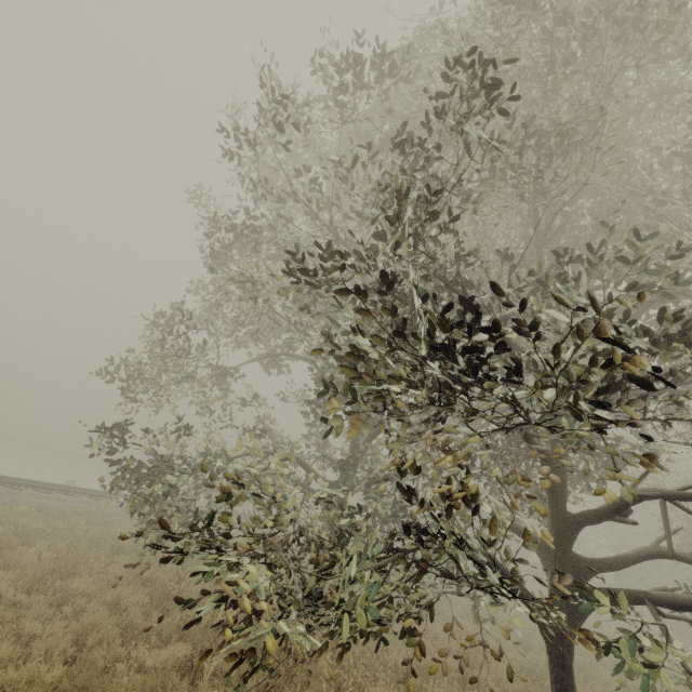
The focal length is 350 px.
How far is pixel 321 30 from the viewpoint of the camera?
20.1 feet

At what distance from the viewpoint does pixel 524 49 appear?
757cm

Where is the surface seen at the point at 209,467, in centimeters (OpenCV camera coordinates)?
(-292, 259, 738)

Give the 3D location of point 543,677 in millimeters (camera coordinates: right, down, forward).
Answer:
(5716, 9601, 10023)

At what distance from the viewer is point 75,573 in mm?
7602

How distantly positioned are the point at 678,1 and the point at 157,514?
14434 mm

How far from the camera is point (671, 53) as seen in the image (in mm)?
7289

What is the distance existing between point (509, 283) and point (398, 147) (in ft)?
8.39

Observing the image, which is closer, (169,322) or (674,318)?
(674,318)

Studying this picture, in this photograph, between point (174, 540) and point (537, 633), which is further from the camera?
point (537, 633)

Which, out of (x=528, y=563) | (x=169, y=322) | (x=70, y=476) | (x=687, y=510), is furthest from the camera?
(x=70, y=476)

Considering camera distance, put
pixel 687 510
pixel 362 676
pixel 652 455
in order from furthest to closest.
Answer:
pixel 362 676
pixel 687 510
pixel 652 455

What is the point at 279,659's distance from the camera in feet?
20.9

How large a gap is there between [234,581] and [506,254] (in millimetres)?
6053

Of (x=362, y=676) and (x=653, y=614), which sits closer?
(x=653, y=614)

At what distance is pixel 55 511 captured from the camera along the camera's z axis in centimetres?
1341

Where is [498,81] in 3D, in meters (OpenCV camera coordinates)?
(1.42, -2.45, 3.21)

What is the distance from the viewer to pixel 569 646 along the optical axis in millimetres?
5160

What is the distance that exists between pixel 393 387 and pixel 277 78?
17.9ft

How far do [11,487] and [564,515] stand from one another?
770 inches
